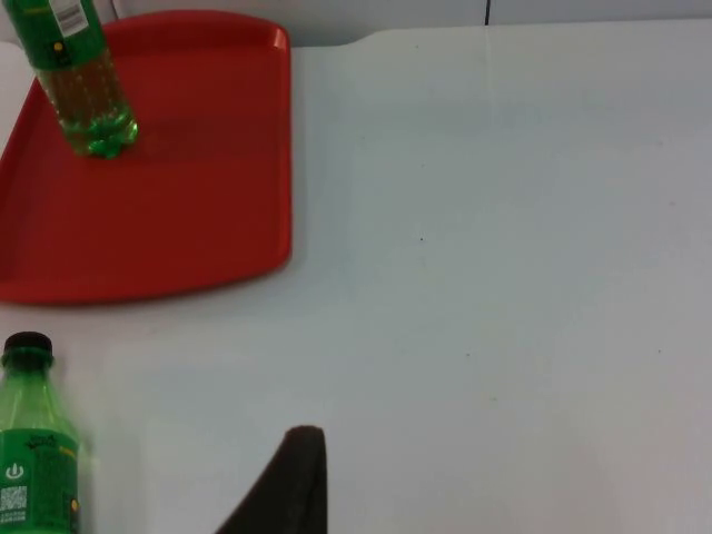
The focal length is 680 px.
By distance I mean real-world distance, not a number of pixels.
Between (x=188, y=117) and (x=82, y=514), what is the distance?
382 mm

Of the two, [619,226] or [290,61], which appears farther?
[290,61]

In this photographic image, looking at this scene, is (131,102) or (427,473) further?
(131,102)

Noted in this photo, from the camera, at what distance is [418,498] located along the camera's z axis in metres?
0.397

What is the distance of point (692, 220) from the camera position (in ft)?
1.718

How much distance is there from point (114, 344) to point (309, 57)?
0.377m

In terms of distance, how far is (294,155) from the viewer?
60.6 cm

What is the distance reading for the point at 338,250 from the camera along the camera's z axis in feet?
1.732

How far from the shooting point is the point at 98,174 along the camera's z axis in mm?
600

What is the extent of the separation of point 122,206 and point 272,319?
7.20 inches

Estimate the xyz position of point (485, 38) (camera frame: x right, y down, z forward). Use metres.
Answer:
(0.135, -0.257, 0.705)

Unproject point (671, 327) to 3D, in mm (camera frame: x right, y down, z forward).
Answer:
(214, 28, 462)

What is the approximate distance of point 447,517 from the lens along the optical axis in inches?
15.32

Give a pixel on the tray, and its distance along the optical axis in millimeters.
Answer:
(168,213), 564 millimeters

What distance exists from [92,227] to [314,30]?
0.335 meters

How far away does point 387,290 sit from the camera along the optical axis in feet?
1.637

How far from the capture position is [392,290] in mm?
499

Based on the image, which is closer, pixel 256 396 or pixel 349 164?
pixel 256 396
